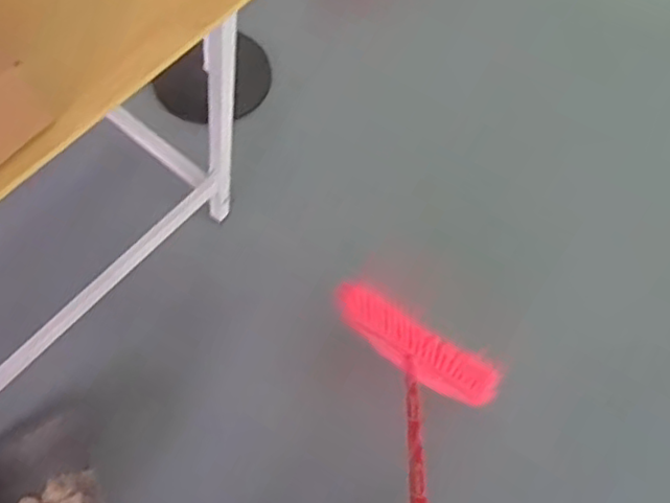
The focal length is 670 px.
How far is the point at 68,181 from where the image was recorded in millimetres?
1444

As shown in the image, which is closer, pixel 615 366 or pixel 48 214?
pixel 48 214

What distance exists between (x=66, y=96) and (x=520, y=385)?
166.0cm

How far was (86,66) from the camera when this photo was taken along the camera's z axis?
773 millimetres

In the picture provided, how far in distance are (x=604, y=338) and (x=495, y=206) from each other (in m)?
0.472

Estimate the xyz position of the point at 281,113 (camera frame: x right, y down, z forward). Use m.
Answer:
(-0.181, -0.452, 2.189)

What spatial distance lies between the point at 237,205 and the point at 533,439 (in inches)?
42.12

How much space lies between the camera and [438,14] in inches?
85.40

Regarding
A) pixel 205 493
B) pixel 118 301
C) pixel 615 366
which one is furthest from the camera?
pixel 615 366

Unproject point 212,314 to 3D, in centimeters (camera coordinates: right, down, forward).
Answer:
(-25.8, 13.0, 138.7)

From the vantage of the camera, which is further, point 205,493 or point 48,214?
point 48,214

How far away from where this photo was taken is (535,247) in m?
2.124

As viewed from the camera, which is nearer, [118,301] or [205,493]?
[205,493]

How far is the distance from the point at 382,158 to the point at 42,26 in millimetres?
1590

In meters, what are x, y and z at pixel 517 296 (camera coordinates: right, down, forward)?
(0.515, 0.127, 2.117)

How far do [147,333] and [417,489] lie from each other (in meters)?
0.683

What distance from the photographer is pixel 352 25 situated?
213.8 cm

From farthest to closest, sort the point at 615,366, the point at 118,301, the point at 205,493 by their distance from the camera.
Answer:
1. the point at 615,366
2. the point at 118,301
3. the point at 205,493

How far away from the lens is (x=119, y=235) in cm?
151.9

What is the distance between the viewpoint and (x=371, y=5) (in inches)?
83.57

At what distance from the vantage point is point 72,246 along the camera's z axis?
150.3 centimetres

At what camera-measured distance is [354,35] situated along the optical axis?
2152mm

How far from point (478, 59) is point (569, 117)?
320mm
